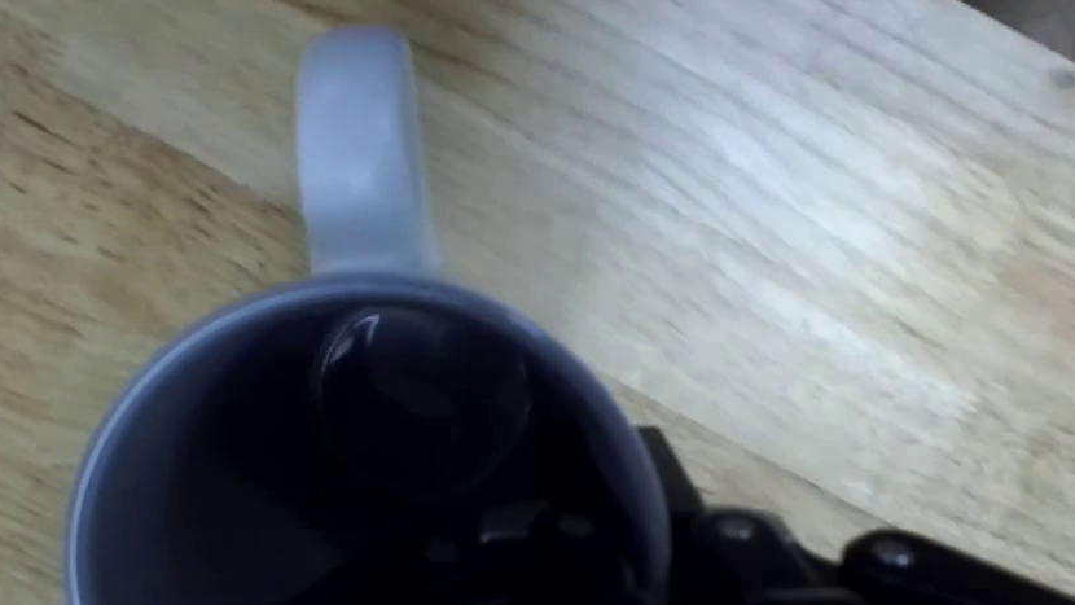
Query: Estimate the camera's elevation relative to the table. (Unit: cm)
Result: 28 centimeters
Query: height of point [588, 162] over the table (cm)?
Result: 0 centimeters
